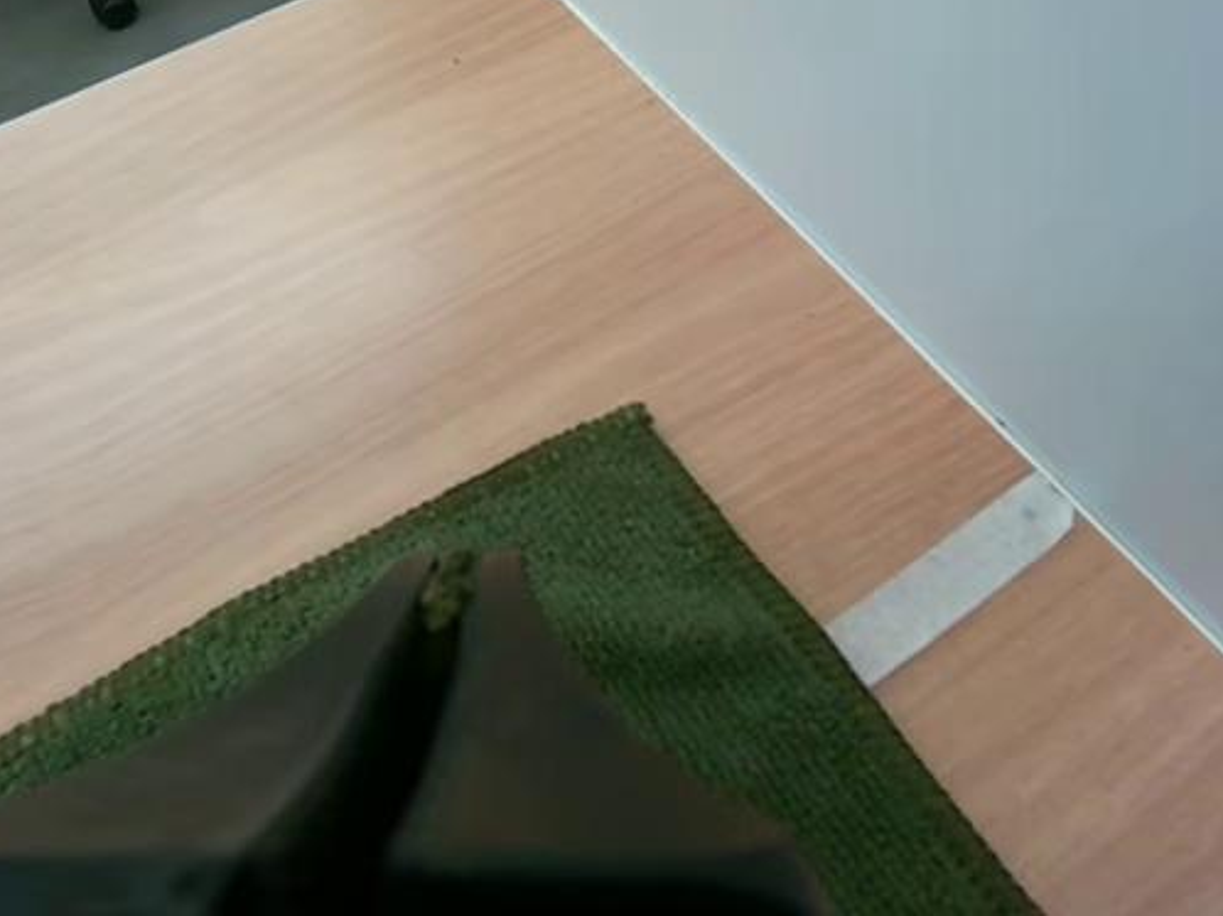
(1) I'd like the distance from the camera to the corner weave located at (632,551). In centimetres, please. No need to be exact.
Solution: 17 cm
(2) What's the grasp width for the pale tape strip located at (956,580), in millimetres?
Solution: 12 mm
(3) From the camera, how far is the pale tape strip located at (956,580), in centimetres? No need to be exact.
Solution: 16 cm
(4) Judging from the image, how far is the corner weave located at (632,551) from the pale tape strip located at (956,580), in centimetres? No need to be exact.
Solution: 6 cm
